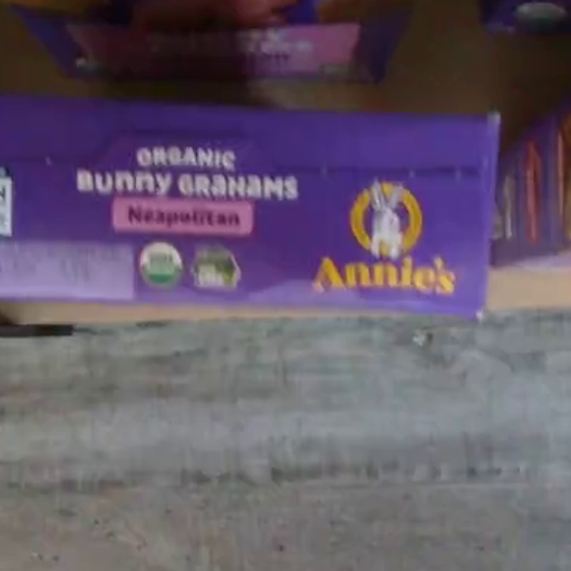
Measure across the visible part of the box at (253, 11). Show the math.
True size ≈ 13.1 cm
Edge pixels: (18, 11), (408, 11)
Apparent size = 408 − 18 = 390 px
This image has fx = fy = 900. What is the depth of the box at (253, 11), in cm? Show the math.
Depth = focal length × true size / apparent size = 900 × 13.1 / 390 = 30.2 cm
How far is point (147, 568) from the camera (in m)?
0.47
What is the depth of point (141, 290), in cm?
20.3
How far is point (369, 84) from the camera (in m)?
0.40
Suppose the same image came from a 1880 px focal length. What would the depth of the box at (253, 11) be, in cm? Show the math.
Depth = focal length × true size / apparent size = 1880 × 13.1 / 390 = 63.1 cm
